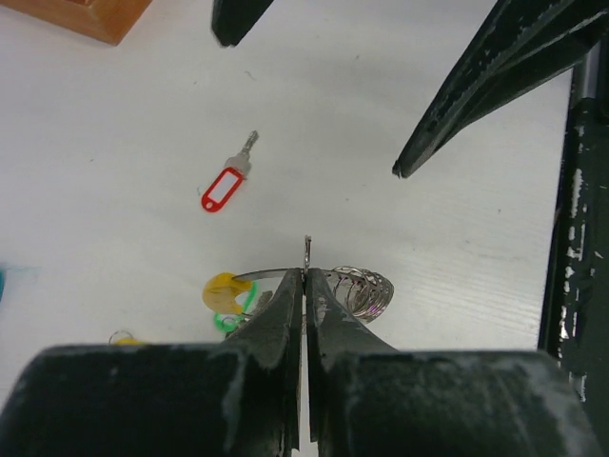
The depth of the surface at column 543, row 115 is 34.2 centimetres.
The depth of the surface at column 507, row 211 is 31.5 centimetres.
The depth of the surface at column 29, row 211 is 35.0 centimetres.
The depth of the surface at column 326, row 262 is 31.2 centimetres.
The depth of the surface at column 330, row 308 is 9.9 centimetres.
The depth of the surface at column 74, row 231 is 33.9 centimetres.
